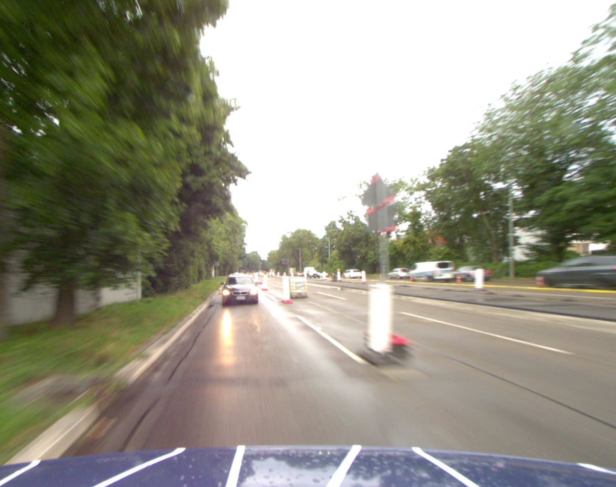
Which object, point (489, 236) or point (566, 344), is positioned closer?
point (566, 344)

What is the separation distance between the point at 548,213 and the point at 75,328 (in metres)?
33.5

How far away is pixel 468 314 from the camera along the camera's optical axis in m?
12.4

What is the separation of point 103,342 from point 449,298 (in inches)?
647

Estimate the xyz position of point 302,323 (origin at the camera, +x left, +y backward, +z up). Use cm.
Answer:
(29, -1091, -258)

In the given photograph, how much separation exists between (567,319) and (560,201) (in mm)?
21208

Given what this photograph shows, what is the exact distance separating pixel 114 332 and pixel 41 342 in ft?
4.96

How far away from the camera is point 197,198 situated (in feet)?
56.0

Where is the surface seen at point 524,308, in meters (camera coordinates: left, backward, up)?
(-7.51, -14.02, -2.45)

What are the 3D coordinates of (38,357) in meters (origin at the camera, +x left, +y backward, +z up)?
(4.51, -4.79, -1.88)

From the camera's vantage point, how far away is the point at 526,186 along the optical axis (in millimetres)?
32288

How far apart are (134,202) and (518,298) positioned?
16824 millimetres

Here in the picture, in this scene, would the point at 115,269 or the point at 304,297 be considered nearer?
the point at 115,269

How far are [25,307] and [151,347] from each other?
5.80 m

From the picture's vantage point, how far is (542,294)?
2020cm

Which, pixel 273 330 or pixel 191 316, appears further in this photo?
pixel 191 316

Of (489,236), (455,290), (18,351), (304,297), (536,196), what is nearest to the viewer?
(18,351)

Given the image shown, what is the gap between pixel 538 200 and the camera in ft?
96.1

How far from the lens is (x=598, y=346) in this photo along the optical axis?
791cm

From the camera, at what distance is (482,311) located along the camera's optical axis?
13.8m

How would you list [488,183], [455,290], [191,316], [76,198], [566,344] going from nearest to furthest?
[76,198]
[566,344]
[191,316]
[455,290]
[488,183]

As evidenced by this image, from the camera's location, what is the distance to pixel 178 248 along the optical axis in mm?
17444

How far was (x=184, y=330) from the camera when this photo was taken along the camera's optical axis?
349 inches
